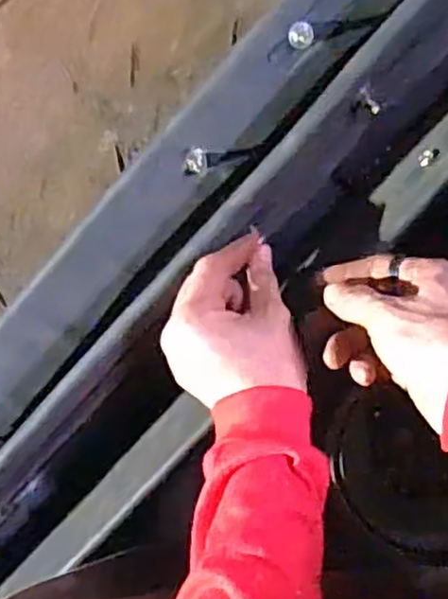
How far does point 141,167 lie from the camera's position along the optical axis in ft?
1.68

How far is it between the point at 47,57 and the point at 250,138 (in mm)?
479

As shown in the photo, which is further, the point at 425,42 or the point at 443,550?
the point at 443,550

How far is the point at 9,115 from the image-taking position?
91.6cm

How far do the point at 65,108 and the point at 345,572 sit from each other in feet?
2.05

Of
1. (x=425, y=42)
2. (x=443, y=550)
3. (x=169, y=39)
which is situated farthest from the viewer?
(x=169, y=39)

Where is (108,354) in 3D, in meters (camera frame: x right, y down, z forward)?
(-0.075, 0.038, 0.482)

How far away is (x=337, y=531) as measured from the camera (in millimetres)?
531

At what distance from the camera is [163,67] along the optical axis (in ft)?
2.77

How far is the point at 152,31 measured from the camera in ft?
2.77

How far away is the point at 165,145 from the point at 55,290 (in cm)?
12.9

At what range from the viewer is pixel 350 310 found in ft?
1.26

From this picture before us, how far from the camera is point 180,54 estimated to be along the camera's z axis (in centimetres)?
83.6

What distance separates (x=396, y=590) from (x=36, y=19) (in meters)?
0.75

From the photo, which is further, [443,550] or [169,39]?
[169,39]

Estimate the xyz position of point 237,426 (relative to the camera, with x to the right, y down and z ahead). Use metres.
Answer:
(0.009, 0.071, 0.391)

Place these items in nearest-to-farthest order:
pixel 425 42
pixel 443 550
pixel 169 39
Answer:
pixel 425 42
pixel 443 550
pixel 169 39

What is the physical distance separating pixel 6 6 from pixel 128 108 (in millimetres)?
208

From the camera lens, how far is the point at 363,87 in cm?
43.2

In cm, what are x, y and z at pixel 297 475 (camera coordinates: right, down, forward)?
(4.1, 9.7, 37.8)

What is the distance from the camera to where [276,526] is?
0.36m

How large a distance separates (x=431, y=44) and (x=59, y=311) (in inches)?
12.27
